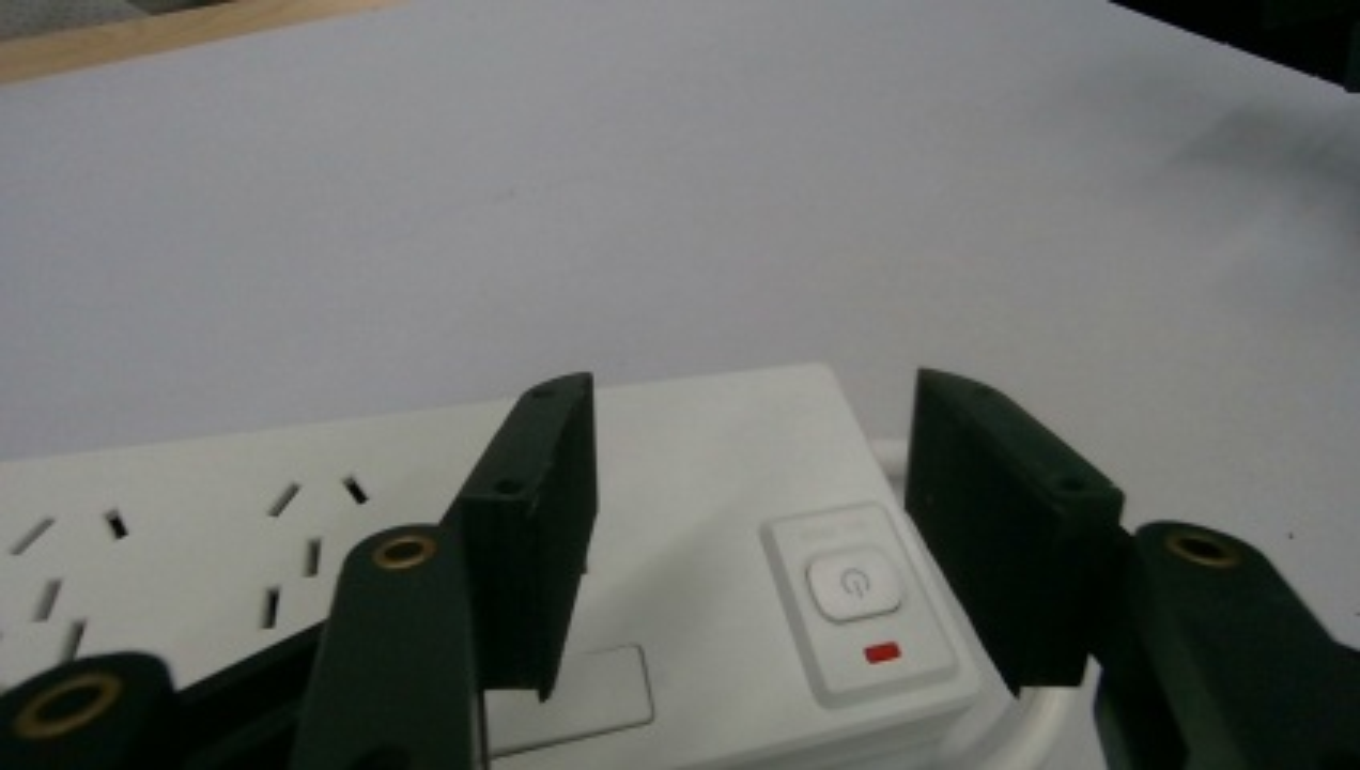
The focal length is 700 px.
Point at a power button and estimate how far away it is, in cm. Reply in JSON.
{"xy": [851, 575], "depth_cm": 13.8}
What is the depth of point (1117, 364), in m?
0.222
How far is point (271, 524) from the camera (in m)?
0.138
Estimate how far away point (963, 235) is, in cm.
26.1
